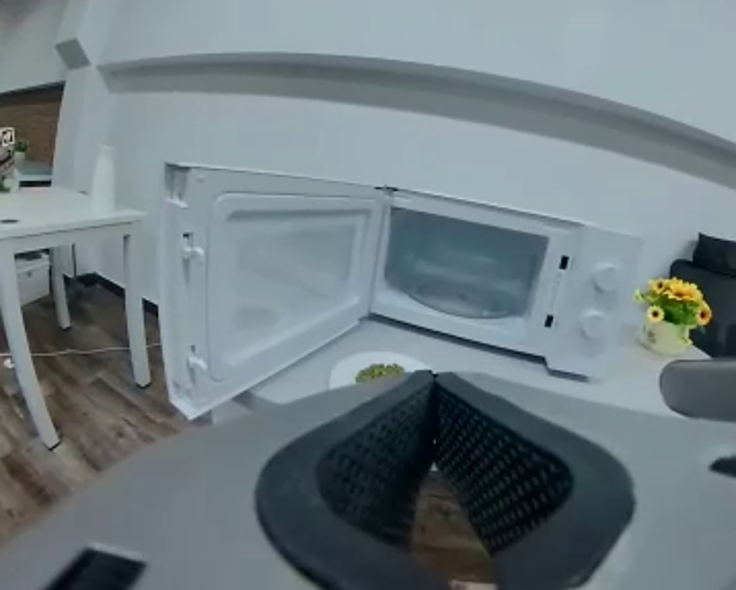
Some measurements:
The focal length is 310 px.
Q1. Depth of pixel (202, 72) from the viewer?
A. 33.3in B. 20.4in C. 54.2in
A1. C

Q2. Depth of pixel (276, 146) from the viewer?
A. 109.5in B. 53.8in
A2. B

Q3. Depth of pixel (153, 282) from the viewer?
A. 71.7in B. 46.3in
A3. A

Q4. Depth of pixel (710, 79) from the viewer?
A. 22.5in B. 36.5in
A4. A

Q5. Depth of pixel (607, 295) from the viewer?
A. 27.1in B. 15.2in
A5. B

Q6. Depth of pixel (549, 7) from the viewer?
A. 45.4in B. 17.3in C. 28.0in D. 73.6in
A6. C

